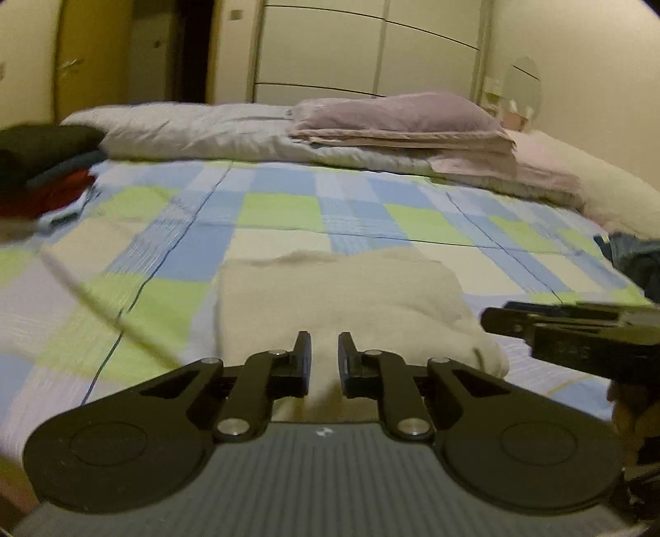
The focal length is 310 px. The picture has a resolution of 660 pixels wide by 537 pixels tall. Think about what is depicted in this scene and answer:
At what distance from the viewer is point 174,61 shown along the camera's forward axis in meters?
2.378

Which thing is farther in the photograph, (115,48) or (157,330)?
(115,48)

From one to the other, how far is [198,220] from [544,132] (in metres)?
1.251

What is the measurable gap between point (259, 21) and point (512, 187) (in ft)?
6.337

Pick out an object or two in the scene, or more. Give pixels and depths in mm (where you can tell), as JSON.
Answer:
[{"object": "checked bed cover", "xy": [281, 211], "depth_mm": 432}, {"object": "dark blue garment", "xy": [635, 256]}, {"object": "cream garment", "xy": [338, 289]}]

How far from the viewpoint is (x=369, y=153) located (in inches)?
25.27

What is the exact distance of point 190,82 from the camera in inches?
102.86

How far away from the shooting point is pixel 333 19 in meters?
1.620

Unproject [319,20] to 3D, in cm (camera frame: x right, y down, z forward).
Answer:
(-4.4, -166.4, 161.5)

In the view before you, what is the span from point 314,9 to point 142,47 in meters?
1.886

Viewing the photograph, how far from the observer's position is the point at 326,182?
1.777 feet

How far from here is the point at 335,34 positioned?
1691 millimetres

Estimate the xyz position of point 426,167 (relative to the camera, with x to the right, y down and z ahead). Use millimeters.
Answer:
(233, -225, 664)

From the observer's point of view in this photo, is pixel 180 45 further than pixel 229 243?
Yes

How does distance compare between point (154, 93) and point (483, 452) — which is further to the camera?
point (154, 93)

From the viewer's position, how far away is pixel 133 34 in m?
1.964

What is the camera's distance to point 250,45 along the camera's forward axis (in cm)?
163.9

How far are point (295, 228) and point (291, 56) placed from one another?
1957mm
